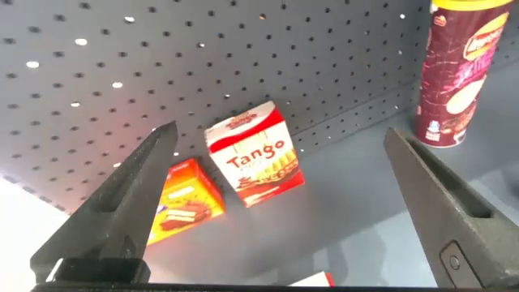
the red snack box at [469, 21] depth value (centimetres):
25.4
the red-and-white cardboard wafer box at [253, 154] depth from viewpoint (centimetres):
30.8
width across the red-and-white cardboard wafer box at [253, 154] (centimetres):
8.8
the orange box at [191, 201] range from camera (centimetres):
34.1
